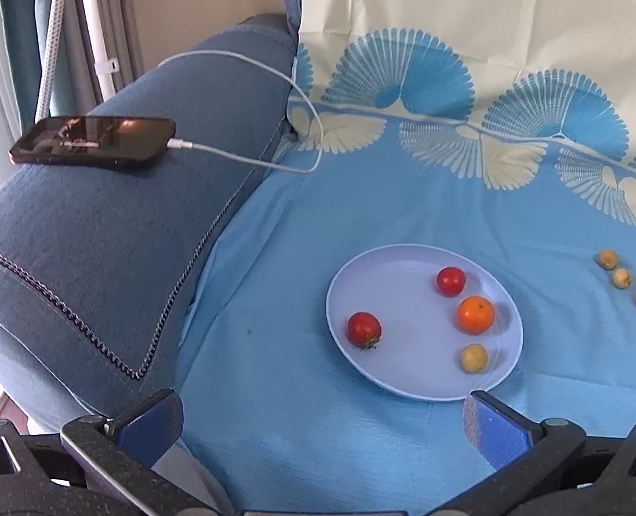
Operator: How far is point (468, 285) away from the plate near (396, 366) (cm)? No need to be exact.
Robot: 13cm
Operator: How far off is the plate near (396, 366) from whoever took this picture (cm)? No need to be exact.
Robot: 38cm
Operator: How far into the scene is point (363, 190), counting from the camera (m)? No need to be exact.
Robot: 0.59m
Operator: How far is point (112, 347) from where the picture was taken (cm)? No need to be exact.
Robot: 29cm
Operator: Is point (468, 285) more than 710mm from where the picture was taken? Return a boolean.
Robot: false
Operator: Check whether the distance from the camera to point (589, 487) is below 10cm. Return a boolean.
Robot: true
